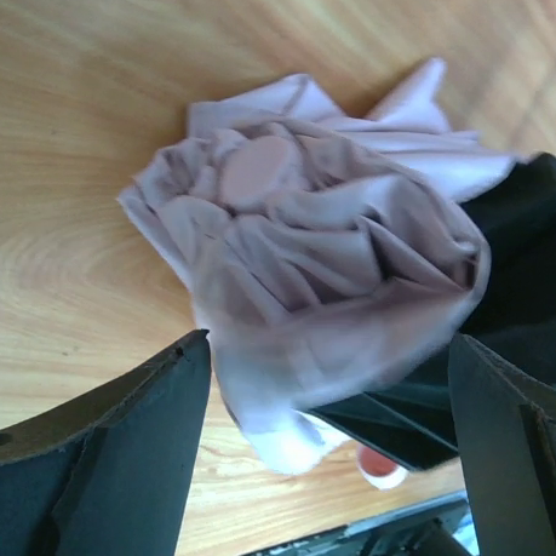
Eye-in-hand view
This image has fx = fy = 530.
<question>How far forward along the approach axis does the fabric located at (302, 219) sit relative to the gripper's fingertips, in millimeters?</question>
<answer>14mm</answer>
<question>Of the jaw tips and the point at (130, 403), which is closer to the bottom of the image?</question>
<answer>the point at (130, 403)</answer>
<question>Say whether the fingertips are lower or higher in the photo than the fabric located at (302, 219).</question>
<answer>lower</answer>
